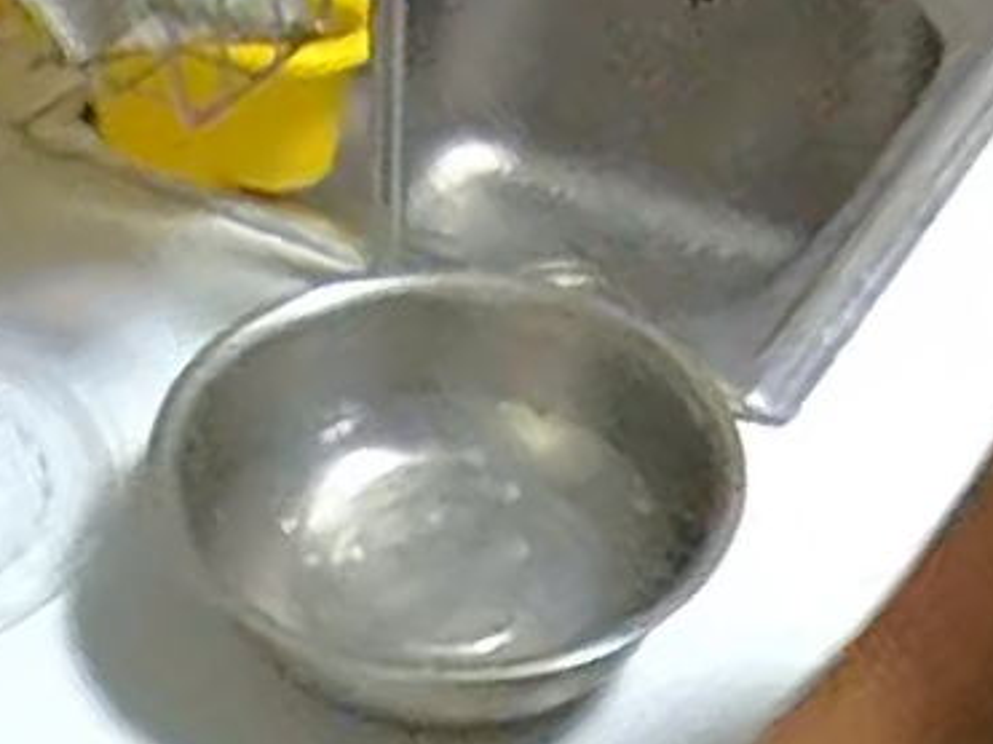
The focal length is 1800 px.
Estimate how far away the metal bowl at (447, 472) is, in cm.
69.4
